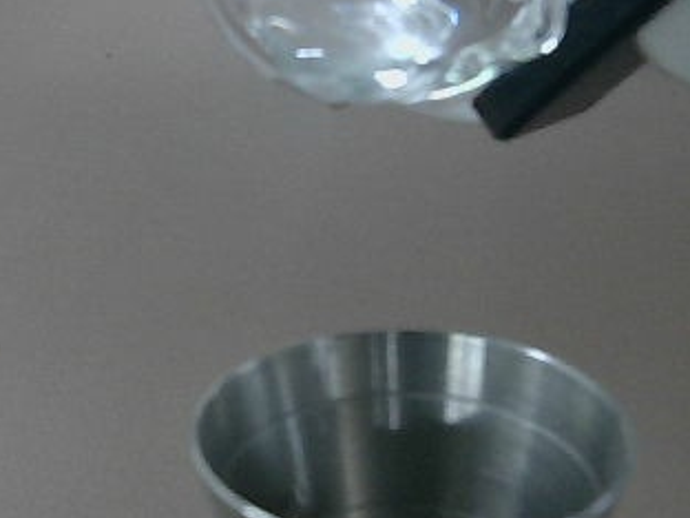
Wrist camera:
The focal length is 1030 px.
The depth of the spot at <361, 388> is 135 mm.
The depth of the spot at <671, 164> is 432 mm.
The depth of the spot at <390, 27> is 138 mm.
